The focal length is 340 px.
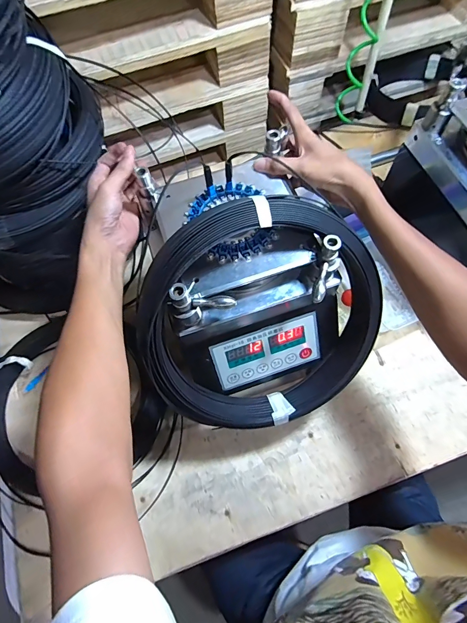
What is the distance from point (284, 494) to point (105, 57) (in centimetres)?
87.0

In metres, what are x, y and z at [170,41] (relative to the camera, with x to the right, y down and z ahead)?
(-0.125, -0.538, 0.681)

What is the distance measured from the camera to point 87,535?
232mm

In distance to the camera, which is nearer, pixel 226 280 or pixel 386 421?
pixel 226 280

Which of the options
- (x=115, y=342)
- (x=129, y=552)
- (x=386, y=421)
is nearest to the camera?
(x=129, y=552)

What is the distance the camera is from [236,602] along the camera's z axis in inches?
21.69

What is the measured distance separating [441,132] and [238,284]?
413 millimetres

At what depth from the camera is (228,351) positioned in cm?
46.2

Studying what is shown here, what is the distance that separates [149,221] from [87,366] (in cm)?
22.6

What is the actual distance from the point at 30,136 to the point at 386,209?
46.7cm

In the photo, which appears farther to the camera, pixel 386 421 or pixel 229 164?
pixel 386 421

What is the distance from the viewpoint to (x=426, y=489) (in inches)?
24.32

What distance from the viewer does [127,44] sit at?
680mm

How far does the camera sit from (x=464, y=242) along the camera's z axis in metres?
0.520

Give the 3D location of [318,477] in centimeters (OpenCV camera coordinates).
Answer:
(13.6, 26.7, 54.8)

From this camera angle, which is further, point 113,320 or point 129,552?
point 113,320

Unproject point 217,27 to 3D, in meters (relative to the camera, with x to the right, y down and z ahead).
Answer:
(-0.032, -0.567, 0.681)

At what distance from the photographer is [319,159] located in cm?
42.4

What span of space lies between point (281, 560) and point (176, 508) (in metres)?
0.213

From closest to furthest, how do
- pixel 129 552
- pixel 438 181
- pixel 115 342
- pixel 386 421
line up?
pixel 129 552 < pixel 115 342 < pixel 438 181 < pixel 386 421

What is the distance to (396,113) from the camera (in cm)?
83.0

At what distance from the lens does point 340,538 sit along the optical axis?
52.0 cm

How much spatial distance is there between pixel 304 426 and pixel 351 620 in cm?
34.6
